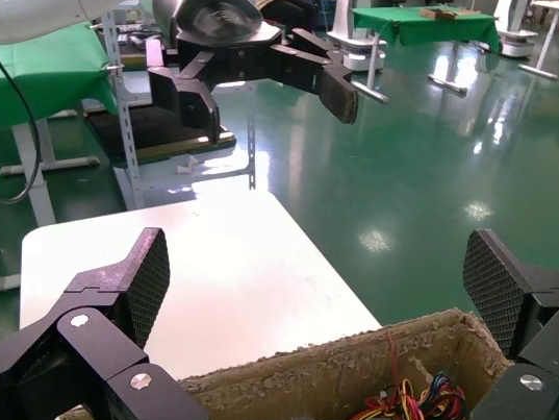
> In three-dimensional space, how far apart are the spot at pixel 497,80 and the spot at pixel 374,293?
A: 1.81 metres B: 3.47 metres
B: 3.47 metres
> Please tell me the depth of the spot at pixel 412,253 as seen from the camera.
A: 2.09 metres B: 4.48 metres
A: 2.09 metres
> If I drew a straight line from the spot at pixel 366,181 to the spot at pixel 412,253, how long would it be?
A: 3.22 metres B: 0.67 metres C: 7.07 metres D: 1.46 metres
B: 0.67 metres
